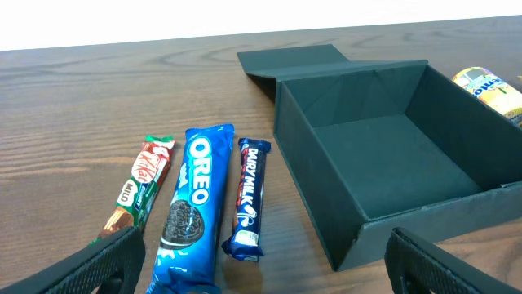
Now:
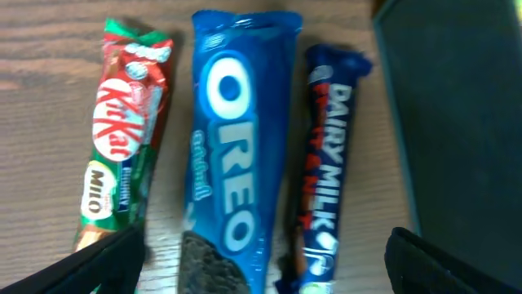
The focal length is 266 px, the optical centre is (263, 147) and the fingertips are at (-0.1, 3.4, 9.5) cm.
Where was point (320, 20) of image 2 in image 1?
[249, 135]
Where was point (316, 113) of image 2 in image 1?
[243, 160]
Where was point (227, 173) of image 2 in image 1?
[196, 175]
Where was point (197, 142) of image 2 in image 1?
[183, 166]
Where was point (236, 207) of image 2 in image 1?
[199, 188]
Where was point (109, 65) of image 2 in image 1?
[145, 147]
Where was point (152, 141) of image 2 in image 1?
[158, 181]
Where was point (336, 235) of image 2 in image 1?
[255, 208]
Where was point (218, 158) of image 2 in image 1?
[192, 169]
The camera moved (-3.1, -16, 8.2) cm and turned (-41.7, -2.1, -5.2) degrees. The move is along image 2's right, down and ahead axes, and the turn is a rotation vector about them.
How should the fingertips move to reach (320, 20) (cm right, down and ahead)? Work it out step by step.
In image 1: (249, 135)
Lens distortion: small
With the camera's turn undone = (249, 135) rotated by (41.7, 2.1, 5.2) degrees = (269, -113)
Disparity in y = -113 − 20 = -133 px
Pixels from centre = -113 − 147 = -260 px
Depth = (focal length × move down − pixels from centre × move ahead) ÷ disparity = (266 × (-16) − (-260) × 8.2) ÷ (-133) = (-4256 − (-2132)) ÷ (-133) = -2124 ÷ (-133) = 16.0 cm
Right of the camera = (x − centre x) × depth ÷ focal length = (320 − 263) × 16.0 ÷ 266 = 3.4 cm
Down from the camera = (y − centre y) × depth ÷ focal length = (20 − 147) × 16.0 ÷ 266 = -7.6 cm
Offset = (right, down, depth) − fingertips = (3.4, -7.6, 16.0) − (-0.1, 3.4, 9.5) = (3.5, -11.0, 6.5) cm
Between the fingers? no
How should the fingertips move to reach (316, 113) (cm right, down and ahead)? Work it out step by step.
In image 1: (243, 160)
Lens distortion: small
With the camera's turn undone = (243, 160) rotated by (41.7, 2.1, 5.2) degrees = (258, -69)
Disparity in y = -69 − 113 = -182 px
Pixels from centre = -69 − 147 = -216 px
Depth = (focal length × move down − pixels from centre × move ahead) ÷ disparity = (266 × (-16) − (-216) × 8.2) ÷ (-182) = (-4256 − (-1771.2)) ÷ (-182) = -2484.8 ÷ (-182) = 13.7 cm
Right of the camera = (x − centre x) × depth ÷ focal length = (316 − 263) × 13.7 ÷ 266 = 2.7 cm
Down from the camera = (y − centre y) × depth ÷ focal length = (113 − 147) × 13.7 ÷ 266 = -1.8 cm
Offset = (right, down, depth) − fingertips = (2.7, -1.8, 13.7) − (-0.1, 3.4, 9.5) = (2.8, -5.2, 4.2) cm
Between the fingers? no
